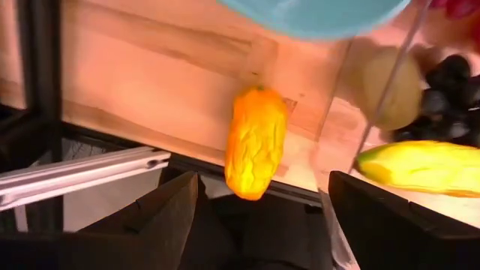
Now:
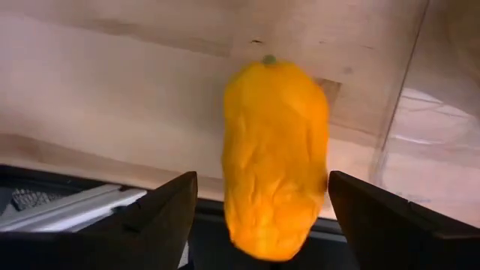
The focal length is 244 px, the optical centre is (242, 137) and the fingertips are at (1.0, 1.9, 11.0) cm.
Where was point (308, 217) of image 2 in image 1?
[270, 171]
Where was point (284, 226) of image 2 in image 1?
[257, 175]
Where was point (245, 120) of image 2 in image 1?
[245, 116]
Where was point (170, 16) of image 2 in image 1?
[209, 53]
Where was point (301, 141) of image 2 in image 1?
[271, 129]
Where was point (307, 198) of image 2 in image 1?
[271, 160]
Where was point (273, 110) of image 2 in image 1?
[260, 114]
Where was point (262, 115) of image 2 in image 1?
[253, 115]
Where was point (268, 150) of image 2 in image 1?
[254, 132]
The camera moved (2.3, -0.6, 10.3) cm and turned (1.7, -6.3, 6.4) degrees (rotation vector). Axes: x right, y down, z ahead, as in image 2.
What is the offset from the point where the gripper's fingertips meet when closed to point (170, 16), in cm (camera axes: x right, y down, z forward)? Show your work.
Same point in image 1: (209, 53)
Lens distortion: small
Corrected for the turn = (209, 53) rotated by (-1.7, 6.3, -6.4) degrees = (228, 64)
Shift in x = 228 - 170 = 58 px
Pixels from centre = 228 - 242 = -14 px
Depth = (focal length × move right - pixels from centre × move ahead) / shift = (244 × 2.3 - (-14) × 10.3) / 58 = (561.2 - (-144.2)) / 58 = 705.4 / 58 = 12.2 cm
Right of the camera = (x - centre x) × depth / focal length = (170 - 242) × 12.2 / 244 = -3.6 cm
Down from the camera = (y - centre y) × depth / focal length = (16 - 137) × 12.2 / 244 = -6.0 cm
Offset = (right, down, depth) - fingertips = (-3.6, -6.0, 12.2) - (1.0, 1.9, 11.0) = (-4.6, -7.9, 1.2) cm
Between the fingers? no
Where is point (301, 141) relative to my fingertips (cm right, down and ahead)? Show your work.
Same point in image 1: (271, 129)
Lens distortion: small, but the point shifts too little to triangulate reliably
Estimated depth ≈ 9.8 cm
Right of the camera = (x - centre x) × depth / focal length = (301 - 242) × 9.8 / 244 = 2.4 cm
Down from the camera = (y - centre y) × depth / focal length = (141 - 137) × 9.8 / 244 = 0.2 cm
Offset = (right, down, depth) - fingertips = (2.4, 0.2, 9.8) - (1.0, 1.9, 11.0) = (1.4, -1.7, -1.2) cm
Between the fingers? no
